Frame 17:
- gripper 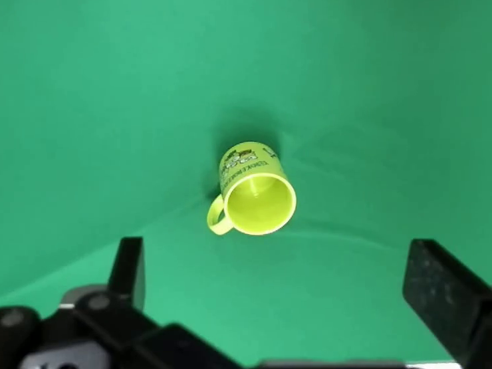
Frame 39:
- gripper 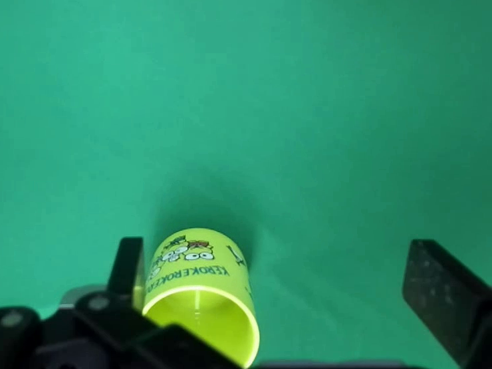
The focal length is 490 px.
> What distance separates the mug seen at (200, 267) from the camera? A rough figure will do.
around 34 cm
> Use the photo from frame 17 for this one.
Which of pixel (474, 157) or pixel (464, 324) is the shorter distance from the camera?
pixel (464, 324)
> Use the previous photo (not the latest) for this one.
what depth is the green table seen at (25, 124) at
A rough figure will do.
around 60 cm
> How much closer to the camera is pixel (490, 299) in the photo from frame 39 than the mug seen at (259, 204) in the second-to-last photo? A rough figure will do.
52 cm
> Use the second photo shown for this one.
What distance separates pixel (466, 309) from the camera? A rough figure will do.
around 13 cm
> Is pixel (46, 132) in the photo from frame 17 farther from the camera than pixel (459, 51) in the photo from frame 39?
yes
